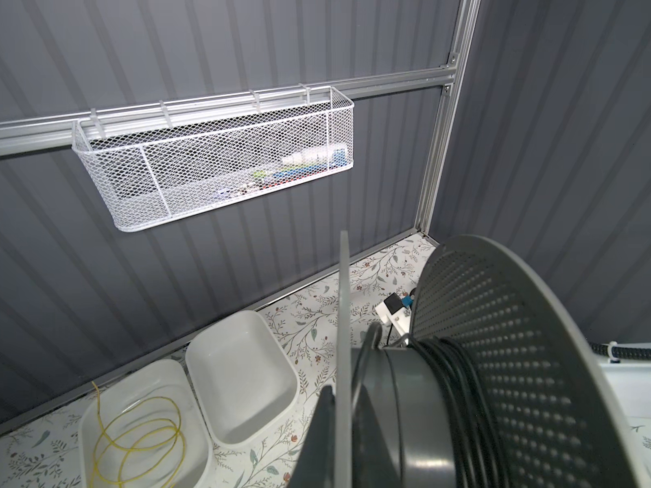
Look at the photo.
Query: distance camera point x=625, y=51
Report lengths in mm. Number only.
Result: 428
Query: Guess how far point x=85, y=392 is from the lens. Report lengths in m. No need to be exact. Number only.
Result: 0.60
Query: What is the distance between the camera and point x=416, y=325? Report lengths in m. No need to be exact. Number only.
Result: 0.20
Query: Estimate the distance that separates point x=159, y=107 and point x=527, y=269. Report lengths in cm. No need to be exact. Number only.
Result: 50
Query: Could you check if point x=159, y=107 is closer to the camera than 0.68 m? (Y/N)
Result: Y
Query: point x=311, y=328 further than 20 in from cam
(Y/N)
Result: Y
